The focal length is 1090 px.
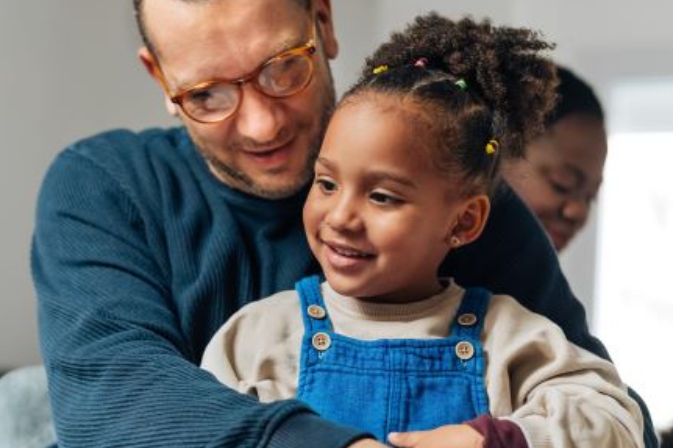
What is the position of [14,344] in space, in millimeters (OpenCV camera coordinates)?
(-1294, 484, 4341)

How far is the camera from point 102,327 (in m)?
1.02

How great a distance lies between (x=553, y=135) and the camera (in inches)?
76.5

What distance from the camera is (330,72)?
52.9 inches

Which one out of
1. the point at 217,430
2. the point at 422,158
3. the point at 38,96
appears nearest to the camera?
the point at 217,430

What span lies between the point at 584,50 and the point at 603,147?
9.55ft

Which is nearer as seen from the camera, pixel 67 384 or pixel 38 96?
pixel 67 384

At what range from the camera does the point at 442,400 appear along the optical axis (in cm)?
105

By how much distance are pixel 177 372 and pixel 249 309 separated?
21cm

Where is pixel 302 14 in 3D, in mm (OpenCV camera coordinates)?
(-41, -247, 1285)

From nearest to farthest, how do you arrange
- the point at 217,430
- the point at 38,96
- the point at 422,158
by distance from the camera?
the point at 217,430 → the point at 422,158 → the point at 38,96

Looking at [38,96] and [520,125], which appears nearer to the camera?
[520,125]

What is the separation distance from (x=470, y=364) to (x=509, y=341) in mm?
47

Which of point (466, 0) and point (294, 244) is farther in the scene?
point (466, 0)

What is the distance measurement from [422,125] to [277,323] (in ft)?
0.82

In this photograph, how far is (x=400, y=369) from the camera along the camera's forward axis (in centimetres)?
105

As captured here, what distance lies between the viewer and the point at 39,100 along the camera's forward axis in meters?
4.55

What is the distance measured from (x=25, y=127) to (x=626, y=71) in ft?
8.38

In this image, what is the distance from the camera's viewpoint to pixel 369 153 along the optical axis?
1.07m

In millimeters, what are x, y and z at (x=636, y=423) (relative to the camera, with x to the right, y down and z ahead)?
(284, 189, 1033)

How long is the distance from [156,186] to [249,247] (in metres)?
0.13

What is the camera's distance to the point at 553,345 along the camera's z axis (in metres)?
1.06

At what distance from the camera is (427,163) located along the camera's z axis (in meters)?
1.08
